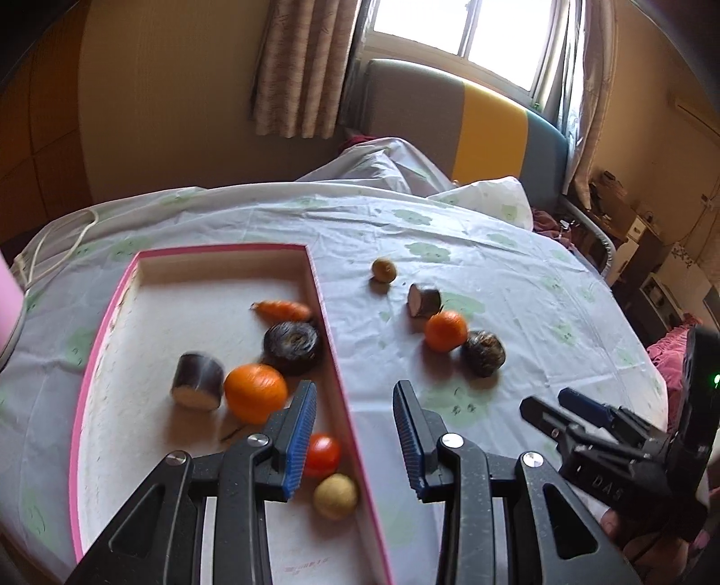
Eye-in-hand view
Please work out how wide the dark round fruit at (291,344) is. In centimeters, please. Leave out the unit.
4.2
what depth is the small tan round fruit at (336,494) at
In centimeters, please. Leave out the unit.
12.9
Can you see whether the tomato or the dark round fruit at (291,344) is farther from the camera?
dark round fruit
